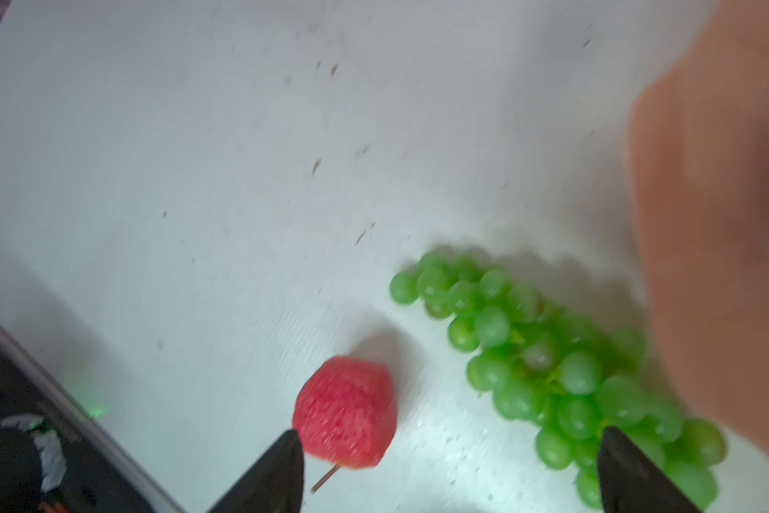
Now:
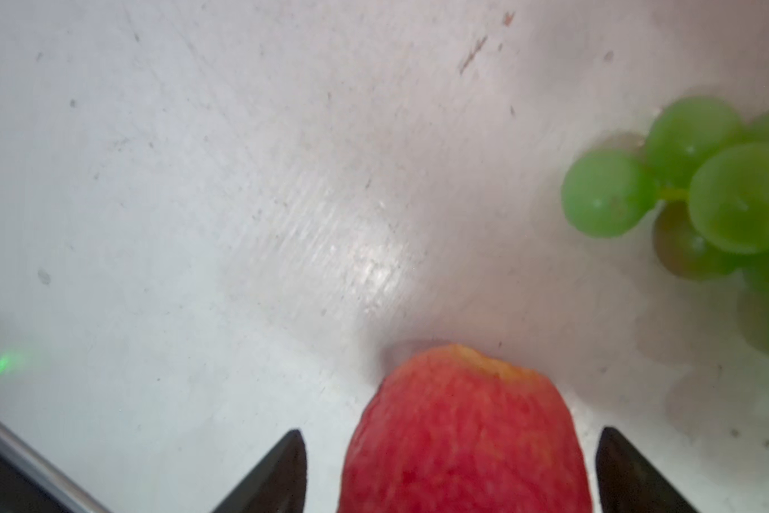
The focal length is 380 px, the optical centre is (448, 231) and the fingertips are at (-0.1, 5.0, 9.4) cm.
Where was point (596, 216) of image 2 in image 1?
[401, 297]
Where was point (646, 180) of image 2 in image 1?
[412, 283]
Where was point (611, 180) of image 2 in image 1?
[404, 283]
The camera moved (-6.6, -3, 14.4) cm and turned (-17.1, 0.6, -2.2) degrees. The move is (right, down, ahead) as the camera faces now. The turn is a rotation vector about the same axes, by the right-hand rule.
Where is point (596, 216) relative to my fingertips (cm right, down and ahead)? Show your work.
In image 1: (401, 297)
Lens distortion: small
Without the rotation = (401, 297) rotated by (17.1, -0.6, 2.2) degrees = (397, 181)
Parallax in x = 397 - 596 = -199 px
Pixels from centre = 397 - 448 = -51 px
Depth = (focal length × move right - pixels from centre × move ahead) / parallax = (380 × (-6.6) - (-51) × 14.4) / (-199) = (-2508 - (-734.4)) / (-199) = -1773.6 / (-199) = 8.9 cm
Right of the camera = (x - centre x) × depth / focal length = (596 - 448) × 8.9 / 380 = 3.5 cm
Down from the camera = (y - centre y) × depth / focal length = (216 - 231) × 8.9 / 380 = -0.4 cm
Offset = (right, down, depth) - fingertips = (3.5, -0.4, 8.9) - (-0.1, 5.0, 9.4) = (3.6, -5.4, -0.5) cm
Would the fingertips close on that exact spot? no
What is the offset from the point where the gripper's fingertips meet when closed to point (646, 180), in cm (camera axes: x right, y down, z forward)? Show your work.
In image 1: (412, 283)
Lens distortion: small
Without the rotation = (412, 283) rotated by (17.1, -0.6, 2.2) degrees = (408, 167)
Parallax in x = 408 - 646 = -238 px
Pixels from centre = 408 - 448 = -40 px
Depth = (focal length × move right - pixels from centre × move ahead) / parallax = (380 × (-6.6) - (-40) × 14.4) / (-238) = (-2508 - (-576)) / (-238) = -1932 / (-238) = 8.1 cm
Right of the camera = (x - centre x) × depth / focal length = (646 - 448) × 8.1 / 380 = 4.2 cm
Down from the camera = (y - centre y) × depth / focal length = (180 - 231) × 8.1 / 380 = -1.1 cm
Offset = (right, down, depth) - fingertips = (4.2, -1.1, 8.1) - (-0.1, 5.0, 9.4) = (4.3, -6.1, -1.3) cm
Would the fingertips close on that exact spot? no
